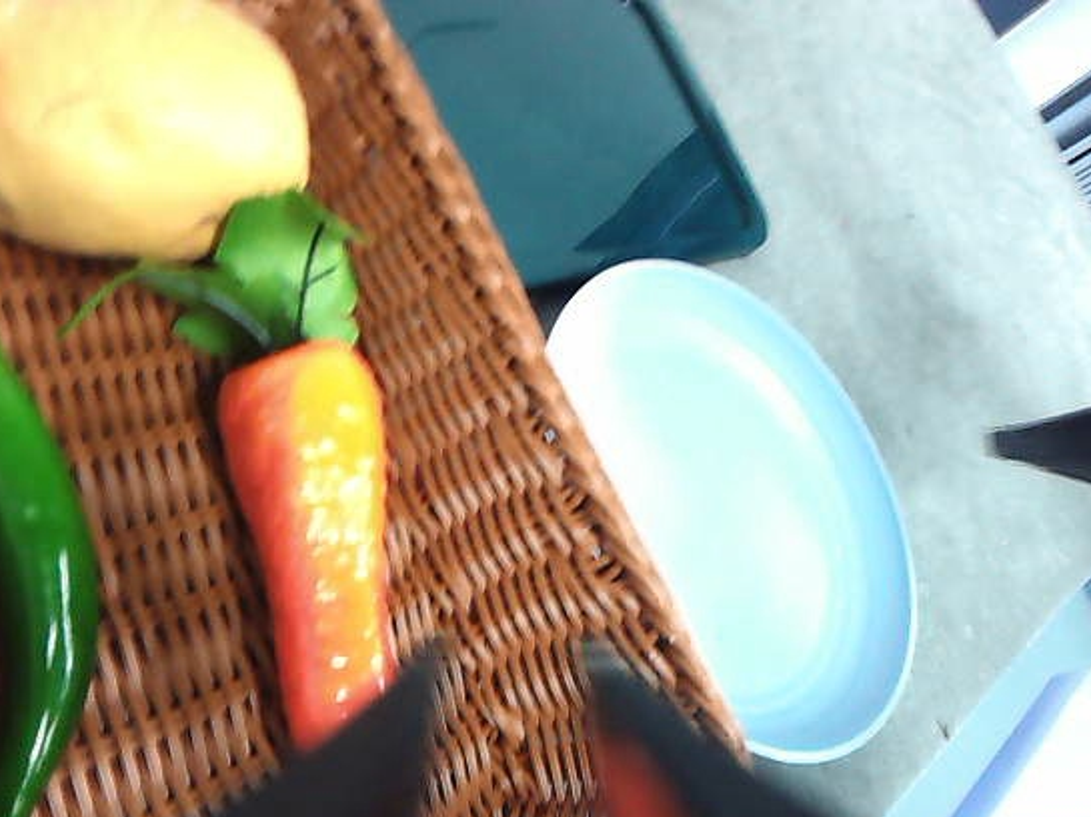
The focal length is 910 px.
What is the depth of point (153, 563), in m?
0.223
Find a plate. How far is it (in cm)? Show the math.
Pixel: (741, 459)
Edge pixels: (639, 260), (880, 728)
Span in pixels = √((880 − 639)² + (728 − 260)²) = 526 px
Physical span ≈ 20.4 cm
Depth = focal length × physical span ÷ span in pixels = 910 × 20.4 ÷ 526 = 35.3 cm
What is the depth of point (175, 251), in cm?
22.7
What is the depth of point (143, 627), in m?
0.216
